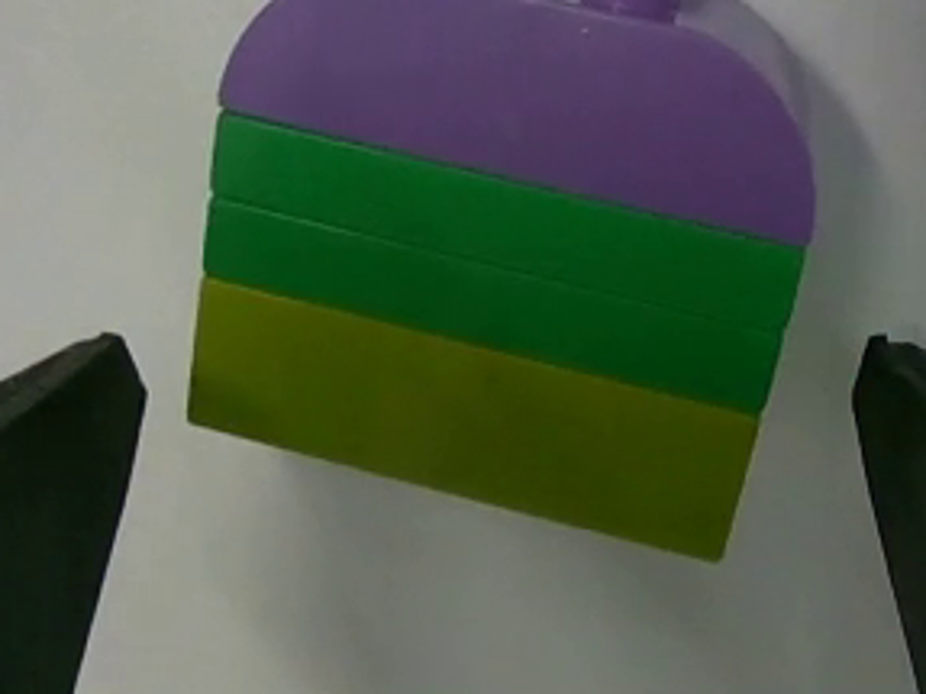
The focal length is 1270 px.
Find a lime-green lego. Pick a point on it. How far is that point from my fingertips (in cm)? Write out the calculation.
Where the fingertips would meet: pixel (493, 379), depth ≈ 14.9 cm
Lime-green lego: pixel (304, 379), depth ≈ 14.2 cm
Ahead = object depth − fingertip depth = 14.2 − 14.9 = -0.7 cm
Right of the fingertips ≈ -2.1 cm
Down from the fingertips ≈ -0.1 cm
Straight-line distance = √(ahead² + right² + down²) = √((-0.7)² + (-2.1)² + (-0.1)²) = 2.2 cm
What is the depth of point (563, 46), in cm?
12.8
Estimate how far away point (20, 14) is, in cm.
17.0
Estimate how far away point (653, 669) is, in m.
0.184
